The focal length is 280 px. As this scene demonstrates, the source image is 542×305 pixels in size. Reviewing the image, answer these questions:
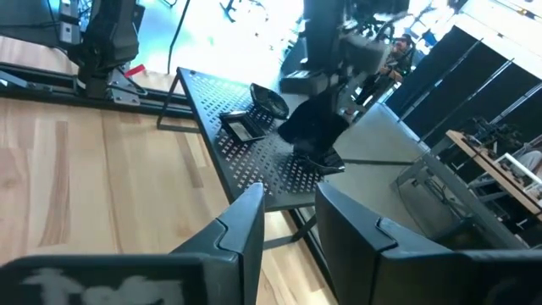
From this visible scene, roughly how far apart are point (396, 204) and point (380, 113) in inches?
98.70

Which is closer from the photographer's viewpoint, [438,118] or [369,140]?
[369,140]

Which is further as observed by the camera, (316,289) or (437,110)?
(437,110)

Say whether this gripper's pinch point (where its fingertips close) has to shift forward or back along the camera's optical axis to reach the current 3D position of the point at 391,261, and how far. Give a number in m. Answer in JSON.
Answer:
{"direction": "back", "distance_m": 0.055}

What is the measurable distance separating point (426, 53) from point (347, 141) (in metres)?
2.571

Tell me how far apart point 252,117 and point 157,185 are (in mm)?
213

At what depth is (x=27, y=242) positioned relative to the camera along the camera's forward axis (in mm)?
336

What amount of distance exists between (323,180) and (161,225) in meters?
0.285

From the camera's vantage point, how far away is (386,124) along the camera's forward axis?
4.592 m

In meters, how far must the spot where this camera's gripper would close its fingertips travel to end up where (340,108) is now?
0.336

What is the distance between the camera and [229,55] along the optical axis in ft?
10.692

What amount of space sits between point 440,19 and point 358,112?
2.144 m

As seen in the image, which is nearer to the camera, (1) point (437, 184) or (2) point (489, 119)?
(1) point (437, 184)

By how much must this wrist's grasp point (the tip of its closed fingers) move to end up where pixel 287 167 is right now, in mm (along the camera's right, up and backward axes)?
(19, -10, -359)

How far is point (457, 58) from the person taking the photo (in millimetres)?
4196

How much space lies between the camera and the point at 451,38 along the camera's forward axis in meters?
4.229

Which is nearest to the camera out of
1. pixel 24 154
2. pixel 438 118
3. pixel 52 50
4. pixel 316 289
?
pixel 24 154

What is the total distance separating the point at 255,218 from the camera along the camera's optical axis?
0.076 metres

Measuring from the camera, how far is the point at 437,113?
14.517 ft

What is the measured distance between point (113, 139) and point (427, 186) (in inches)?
124.50

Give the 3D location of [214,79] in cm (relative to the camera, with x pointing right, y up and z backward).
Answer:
(-11.1, 14.3, -55.4)

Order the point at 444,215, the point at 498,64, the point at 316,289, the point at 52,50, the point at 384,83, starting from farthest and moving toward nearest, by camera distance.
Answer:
1. the point at 498,64
2. the point at 384,83
3. the point at 444,215
4. the point at 52,50
5. the point at 316,289

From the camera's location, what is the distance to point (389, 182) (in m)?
3.049

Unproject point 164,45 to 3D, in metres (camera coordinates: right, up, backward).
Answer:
(-0.989, 0.987, -2.575)

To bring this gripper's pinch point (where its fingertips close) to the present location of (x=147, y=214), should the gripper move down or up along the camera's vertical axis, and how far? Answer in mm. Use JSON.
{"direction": "down", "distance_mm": 85}

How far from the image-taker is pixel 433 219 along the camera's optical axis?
279.4 centimetres

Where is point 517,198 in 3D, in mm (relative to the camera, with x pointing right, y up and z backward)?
(2033, -397, -2243)
